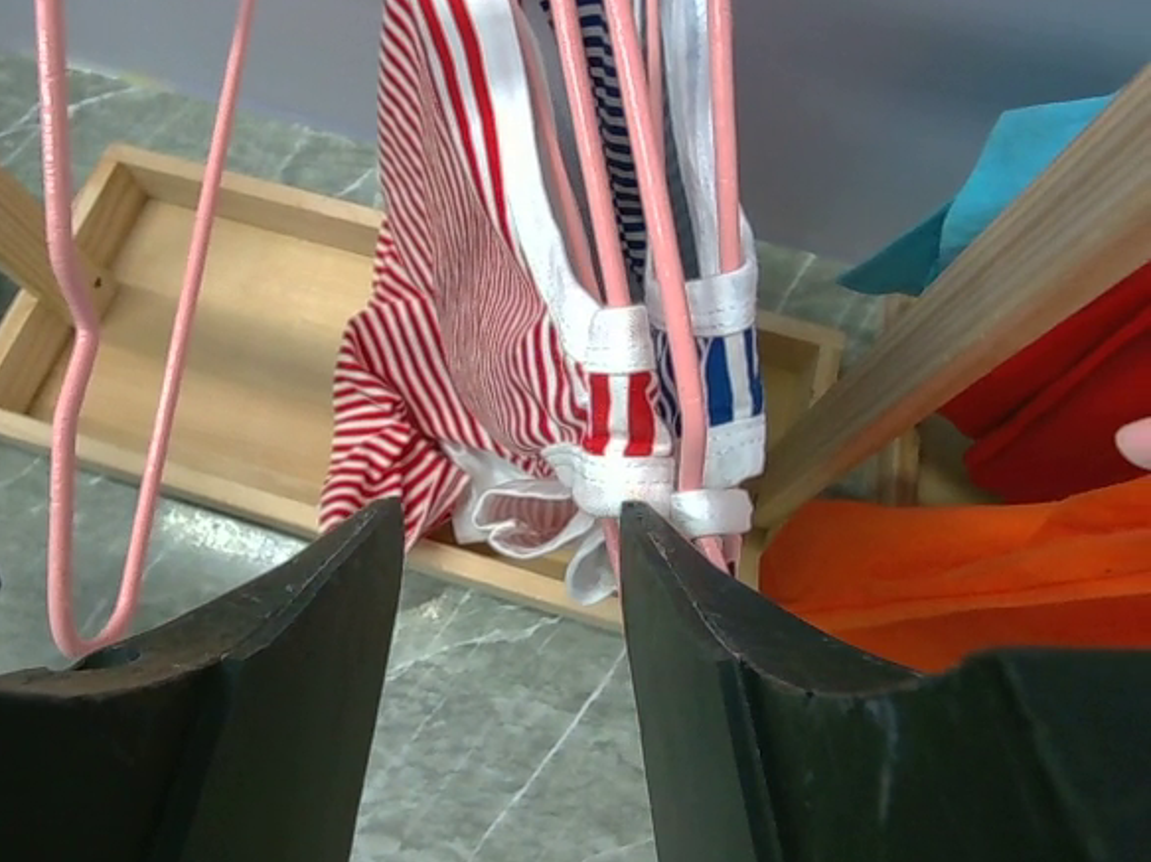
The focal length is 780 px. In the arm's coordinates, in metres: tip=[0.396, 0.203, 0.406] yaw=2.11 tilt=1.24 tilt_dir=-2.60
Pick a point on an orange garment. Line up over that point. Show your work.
Orange garment: pixel (924, 586)
Spot straight below the gripper: (534, 658)
Error right in the image ~ 0.124 m
Error up in the image ~ 0.000 m
Image right, in the arm's axes = (cos(yaw), sin(yaw)) = (cos(2.11), sin(2.11)) = (-0.513, 0.858)
Image up, in the arm's axes = (-sin(yaw), cos(yaw)) = (-0.858, -0.513)
Move = error right * image right + error up * image up = 0.124 * (-0.513, 0.858) + 0.000 * (-0.858, -0.513) = (-0.064, 0.106) m
Target = tip + move = (0.396, 0.203) + (-0.064, 0.106) = (0.332, 0.309) m
Distance to move = sqrt((-0.064)**2 + 0.106**2) = 0.124 m
Lined up to begin with (within 0.02 m)? 0.124 >= 0.02, so no
